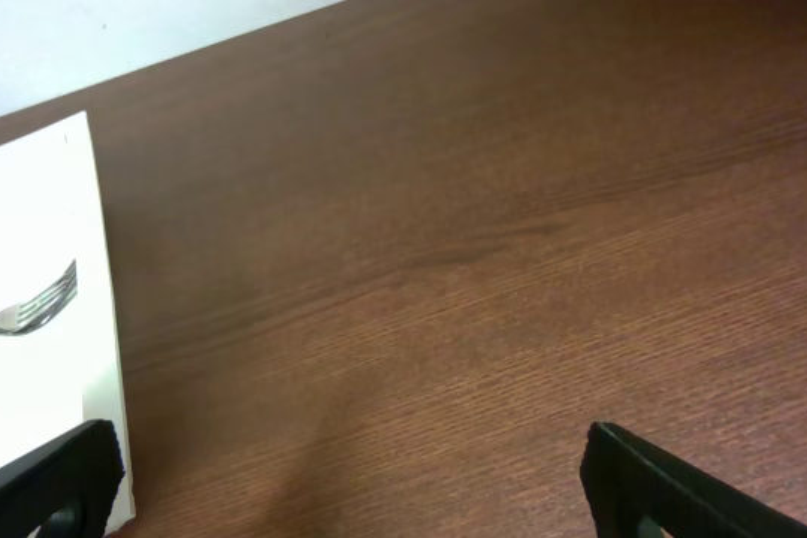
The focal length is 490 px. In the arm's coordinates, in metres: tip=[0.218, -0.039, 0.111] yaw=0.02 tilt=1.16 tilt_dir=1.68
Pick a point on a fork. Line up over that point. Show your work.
Fork: pixel (26, 316)
Where the gripper would land: below the image
Gap right in the image ≈ -0.237 m
Gap up in the image ≈ 0.146 m
Image right, in the arm's axes = (cos(yaw), sin(yaw)) = (cos(0.02), sin(0.02)) = (1.000, 0.020)
Image up, in the arm's axes = (-sin(yaw), cos(yaw)) = (-0.020, 1.000)
Move = gap right × image right + gap up × image up = -0.237 × (1.000, 0.020) + 0.146 × (-0.020, 1.000) = (-0.240, 0.141) m
Goal = tip + move = (0.218, -0.039) + (-0.240, 0.141) = (-0.022, 0.102) m
Length of the move = √((-0.240)² + 0.141²) = 0.278 m
Lined up before moving (within 0.02 m)? 0.278 ≥ 0.02, so no
